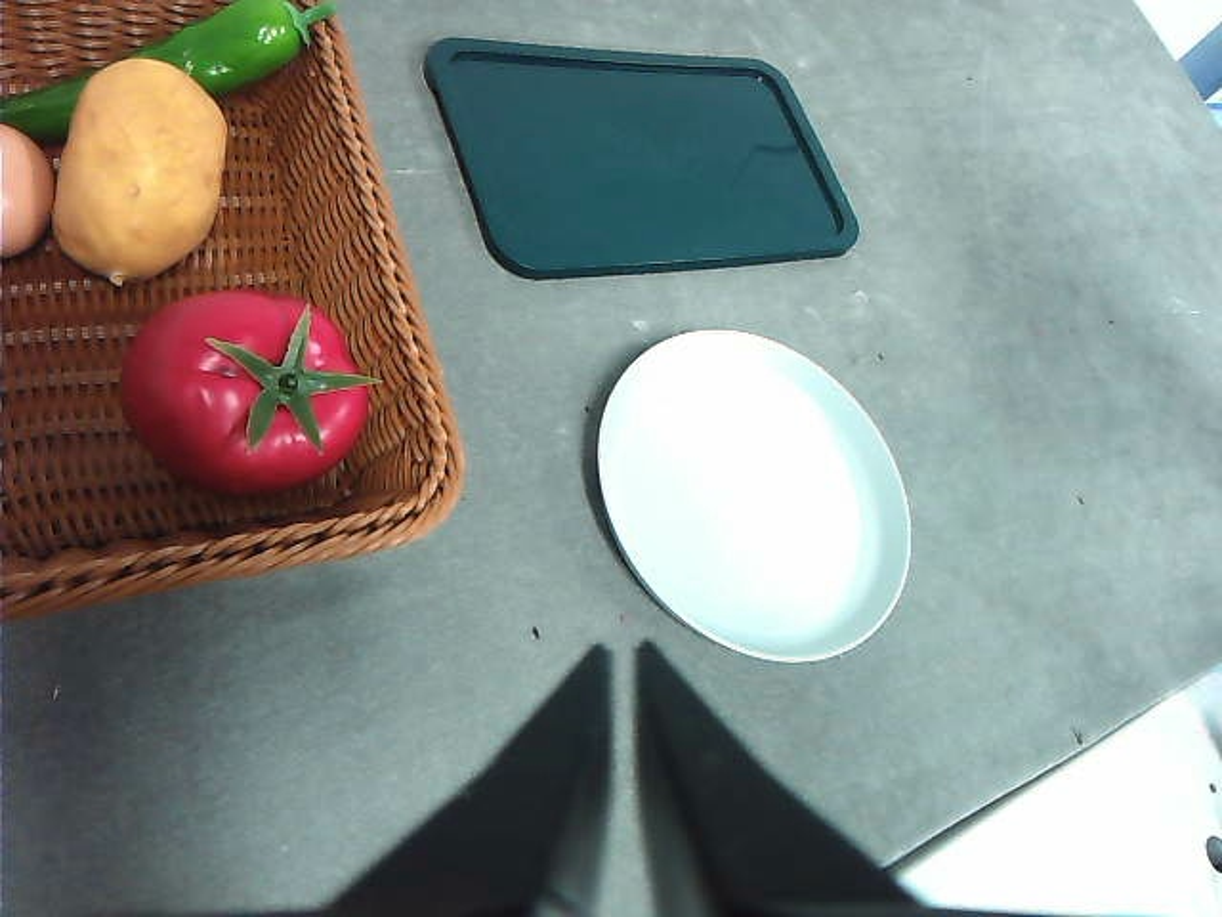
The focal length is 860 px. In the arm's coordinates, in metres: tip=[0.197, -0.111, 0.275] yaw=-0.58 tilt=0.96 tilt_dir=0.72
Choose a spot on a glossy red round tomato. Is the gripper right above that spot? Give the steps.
Glossy red round tomato: at (245, 390)
Going straight down, the gripper lands at: (386, 876)
Gap right in the image ≈ -0.081 m
Gap up in the image ≈ 0.142 m
Image right, in the arm's axes = (cos(yaw), sin(yaw)) = (cos(-0.58), sin(-0.58)) = (0.836, -0.548)
Image up, in the arm's axes = (-sin(yaw), cos(yaw)) = (0.548, 0.836)
Move = gap right * image right + gap up * image up = -0.081 * (0.836, -0.548) + 0.142 * (0.548, 0.836) = (0.010, 0.163) m
New position = tip + move = (0.197, -0.111) + (0.010, 0.163) = (0.207, 0.052) m
Length of the move = sqrt(0.010^2 + 0.163^2) = 0.163 m
Lined up (within 0.02 m)? 0.163 >= 0.02, so no
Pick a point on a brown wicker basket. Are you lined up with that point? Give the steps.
Brown wicker basket: at (390, 318)
Going straight down, the gripper lands at: (386, 876)
Gap right in the image ≈ -0.037 m
Gap up in the image ≈ 0.203 m
Image right, in the arm's axes = (cos(yaw), sin(yaw)) = (cos(-0.58), sin(-0.58)) = (0.836, -0.548)
Image up, in the arm's axes = (-sin(yaw), cos(yaw)) = (0.548, 0.836)
Move = gap right * image right + gap up * image up = -0.037 * (0.836, -0.548) + 0.203 * (0.548, 0.836) = (0.080, 0.190) m
New position = tip + move = (0.197, -0.111) + (0.080, 0.190) = (0.277, 0.079) m
Length of the move = sqrt(0.080^2 + 0.190^2) = 0.206 m
Lined up (within 0.02 m)? 0.206 >= 0.02, so no
